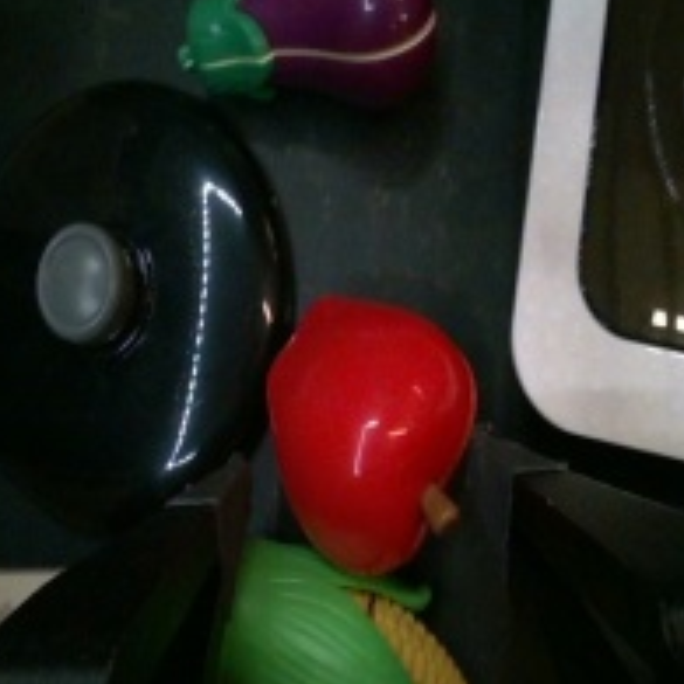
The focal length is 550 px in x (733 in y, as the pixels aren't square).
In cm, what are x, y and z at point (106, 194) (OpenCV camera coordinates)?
(-7.1, -3.3, 16.9)

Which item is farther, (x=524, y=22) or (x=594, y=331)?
(x=524, y=22)

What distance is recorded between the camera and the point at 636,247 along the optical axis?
0.141m

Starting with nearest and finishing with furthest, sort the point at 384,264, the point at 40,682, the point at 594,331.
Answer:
the point at 40,682 → the point at 594,331 → the point at 384,264

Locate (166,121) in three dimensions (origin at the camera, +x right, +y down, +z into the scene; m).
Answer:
(-0.054, -0.051, 0.171)

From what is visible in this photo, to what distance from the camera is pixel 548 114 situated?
14.1 cm

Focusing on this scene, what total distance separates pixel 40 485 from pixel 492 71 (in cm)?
16.9

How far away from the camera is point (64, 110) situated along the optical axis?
178 mm

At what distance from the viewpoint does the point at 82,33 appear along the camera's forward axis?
0.192 m

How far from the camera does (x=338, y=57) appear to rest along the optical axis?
15.0cm

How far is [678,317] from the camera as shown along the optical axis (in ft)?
0.452

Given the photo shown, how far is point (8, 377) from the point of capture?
0.170m

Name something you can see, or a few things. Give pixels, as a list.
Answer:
- red apple (366,429)

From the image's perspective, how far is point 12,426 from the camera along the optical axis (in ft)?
0.555

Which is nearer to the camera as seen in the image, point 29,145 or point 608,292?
point 608,292

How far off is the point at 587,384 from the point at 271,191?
4.02 inches

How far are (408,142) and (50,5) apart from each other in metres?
0.129

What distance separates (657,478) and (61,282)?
175mm
